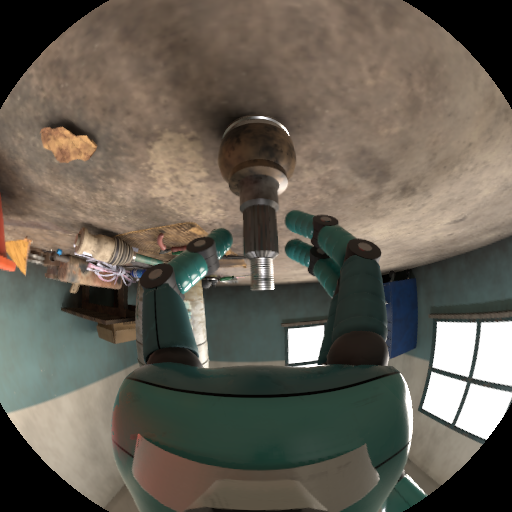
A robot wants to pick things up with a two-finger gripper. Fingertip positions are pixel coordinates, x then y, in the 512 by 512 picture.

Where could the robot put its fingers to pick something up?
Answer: [[43, 150], [50, 112]]

